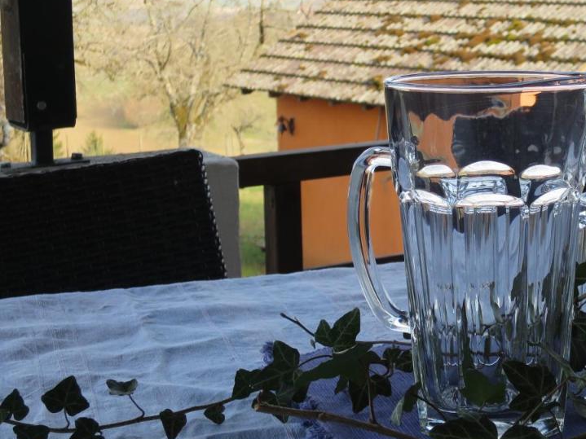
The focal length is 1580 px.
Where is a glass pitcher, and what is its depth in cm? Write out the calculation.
Location: (479, 225)
Opposite edges: (468, 410), (491, 72)
Apparent size = √((491 - 468)² + (410 - 72)²) = 339 px
Actual size ≈ 21.4 cm
Distance = focal length × actual size / apparent size = 1580 × 21.4 / 339 = 99.7 cm
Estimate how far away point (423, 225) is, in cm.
100.7
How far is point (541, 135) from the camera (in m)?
0.996
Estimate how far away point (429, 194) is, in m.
1.004
